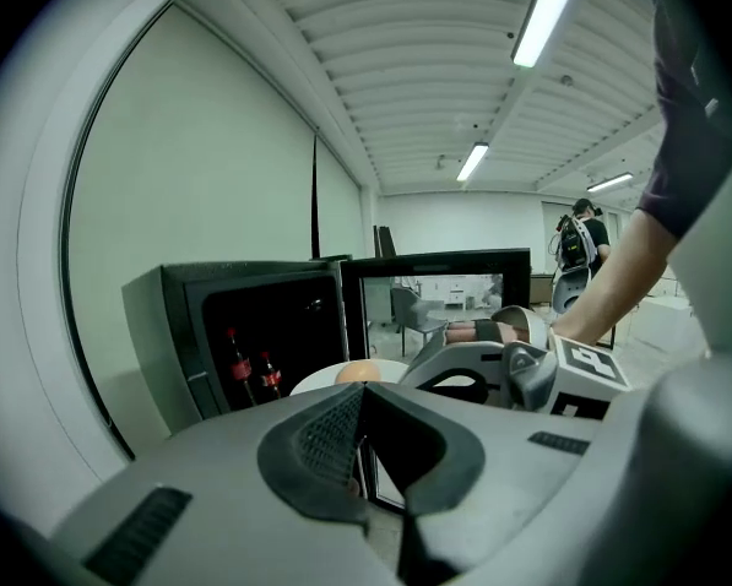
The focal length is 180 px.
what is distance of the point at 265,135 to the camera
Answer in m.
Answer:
0.98 metres
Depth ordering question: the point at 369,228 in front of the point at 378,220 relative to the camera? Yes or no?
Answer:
Yes
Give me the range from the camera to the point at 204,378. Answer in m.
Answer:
0.14 metres
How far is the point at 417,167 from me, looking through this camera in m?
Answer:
3.16 metres
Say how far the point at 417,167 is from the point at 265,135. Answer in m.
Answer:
3.09 metres
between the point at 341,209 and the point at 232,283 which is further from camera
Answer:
The point at 341,209
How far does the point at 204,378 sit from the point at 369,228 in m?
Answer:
3.57 metres
